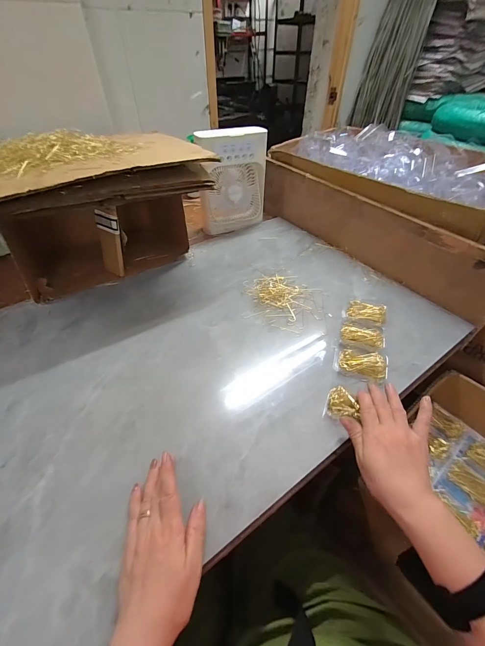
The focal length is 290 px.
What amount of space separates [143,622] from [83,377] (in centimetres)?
34.0

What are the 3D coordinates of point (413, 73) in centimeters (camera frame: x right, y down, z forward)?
(75.9, -110.9, 126.8)

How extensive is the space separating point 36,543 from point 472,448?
722mm

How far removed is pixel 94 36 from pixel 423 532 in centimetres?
120.4

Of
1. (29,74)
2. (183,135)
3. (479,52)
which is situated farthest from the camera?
(479,52)

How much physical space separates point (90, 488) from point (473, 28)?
1.964 m

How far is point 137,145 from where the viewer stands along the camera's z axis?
57.0 centimetres

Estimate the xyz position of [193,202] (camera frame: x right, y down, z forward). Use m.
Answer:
(-0.177, -0.439, 1.038)

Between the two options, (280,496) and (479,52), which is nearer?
(280,496)

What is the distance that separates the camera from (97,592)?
29.3cm

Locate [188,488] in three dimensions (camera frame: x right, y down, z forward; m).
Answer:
(-0.068, 0.210, 0.361)

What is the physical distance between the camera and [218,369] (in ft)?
1.621

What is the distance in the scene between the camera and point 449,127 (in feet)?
3.437

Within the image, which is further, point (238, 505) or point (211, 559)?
point (238, 505)

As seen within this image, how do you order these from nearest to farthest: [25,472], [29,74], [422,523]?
[422,523] < [25,472] < [29,74]

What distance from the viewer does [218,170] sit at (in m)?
0.815

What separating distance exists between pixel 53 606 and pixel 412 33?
1.969m

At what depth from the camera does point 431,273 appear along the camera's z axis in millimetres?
607

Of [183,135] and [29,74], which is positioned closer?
[29,74]

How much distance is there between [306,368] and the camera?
48.4cm

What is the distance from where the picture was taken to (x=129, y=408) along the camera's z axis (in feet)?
1.427

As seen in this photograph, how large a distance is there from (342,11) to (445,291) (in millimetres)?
1314

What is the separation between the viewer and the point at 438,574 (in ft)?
0.944
